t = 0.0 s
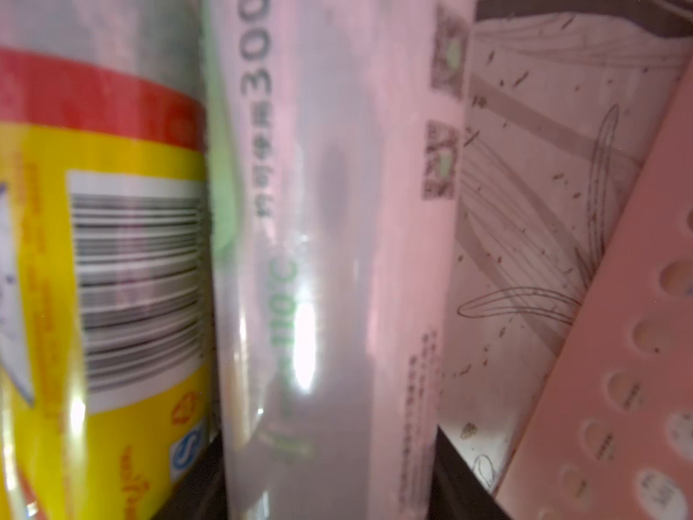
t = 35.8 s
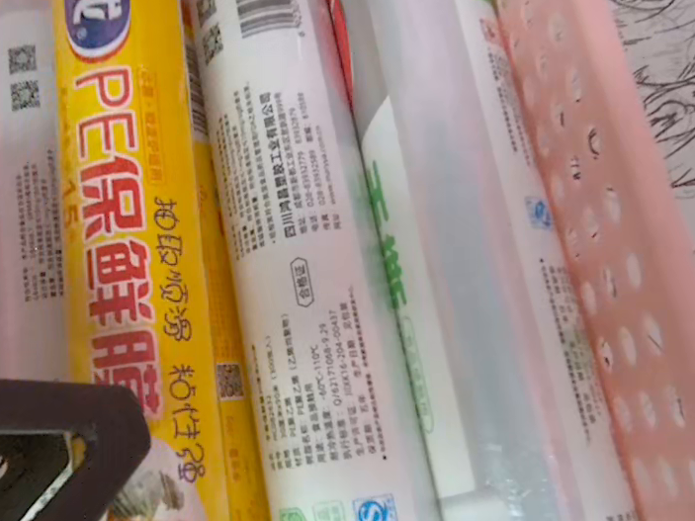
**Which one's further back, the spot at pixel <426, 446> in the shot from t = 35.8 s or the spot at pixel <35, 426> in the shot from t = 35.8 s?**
the spot at pixel <426, 446> in the shot from t = 35.8 s

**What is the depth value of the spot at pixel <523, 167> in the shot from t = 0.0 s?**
9.0 cm

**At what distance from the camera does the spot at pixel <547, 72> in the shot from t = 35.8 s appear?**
19.8 cm

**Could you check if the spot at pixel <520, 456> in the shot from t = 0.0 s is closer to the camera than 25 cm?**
yep

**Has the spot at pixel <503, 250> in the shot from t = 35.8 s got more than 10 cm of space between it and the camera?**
yep

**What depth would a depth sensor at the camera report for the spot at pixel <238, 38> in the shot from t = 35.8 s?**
21.5 cm

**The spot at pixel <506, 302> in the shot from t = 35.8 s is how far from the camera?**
18.9 cm

